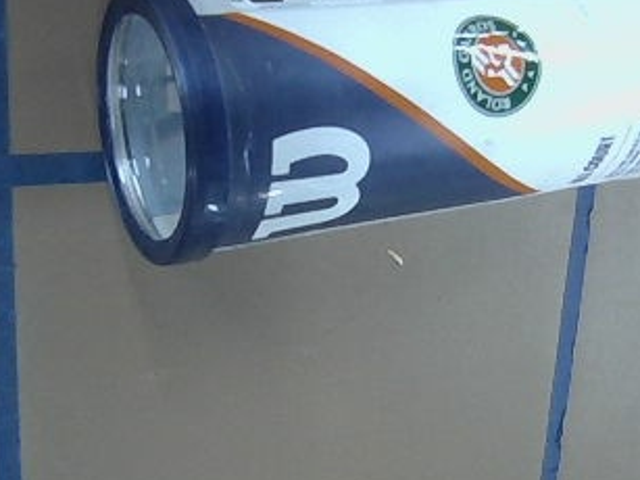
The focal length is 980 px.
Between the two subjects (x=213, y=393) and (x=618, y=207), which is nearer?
(x=213, y=393)

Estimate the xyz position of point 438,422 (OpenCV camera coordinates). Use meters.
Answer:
(0.049, 0.076, 0.405)

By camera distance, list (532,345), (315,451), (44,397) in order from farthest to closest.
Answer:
(532,345) > (315,451) > (44,397)

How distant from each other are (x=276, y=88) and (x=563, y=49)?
0.097 m

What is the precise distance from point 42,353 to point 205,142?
0.365 feet

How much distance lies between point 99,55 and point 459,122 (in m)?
0.110

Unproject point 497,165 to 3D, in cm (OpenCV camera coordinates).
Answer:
(5.3, -2.2, 29.5)

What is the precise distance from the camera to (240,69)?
9.81 inches

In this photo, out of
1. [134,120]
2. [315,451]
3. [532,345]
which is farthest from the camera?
[532,345]

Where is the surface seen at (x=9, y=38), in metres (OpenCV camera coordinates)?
(-0.092, -0.060, 0.287)

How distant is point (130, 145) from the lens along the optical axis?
290 mm

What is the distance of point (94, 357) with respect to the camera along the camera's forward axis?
0.323 meters

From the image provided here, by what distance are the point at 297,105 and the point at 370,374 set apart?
0.156 metres

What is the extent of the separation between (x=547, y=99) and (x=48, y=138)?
151 mm

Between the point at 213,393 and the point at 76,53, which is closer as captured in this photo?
the point at 76,53

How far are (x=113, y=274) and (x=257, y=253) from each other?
5.3 cm

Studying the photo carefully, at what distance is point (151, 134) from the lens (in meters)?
0.279

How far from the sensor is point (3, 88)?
29.0 centimetres

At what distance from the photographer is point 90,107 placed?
305 millimetres

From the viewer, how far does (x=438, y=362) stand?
0.397m

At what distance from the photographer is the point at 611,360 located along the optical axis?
446mm

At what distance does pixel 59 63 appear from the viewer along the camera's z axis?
0.973ft

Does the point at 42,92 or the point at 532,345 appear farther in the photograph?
the point at 532,345
